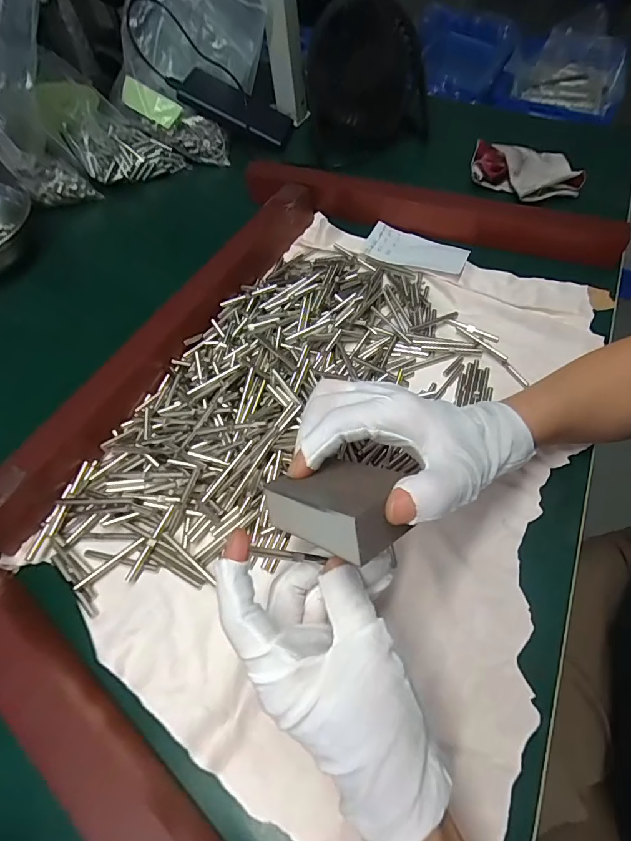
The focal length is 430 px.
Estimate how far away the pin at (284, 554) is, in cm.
21.8
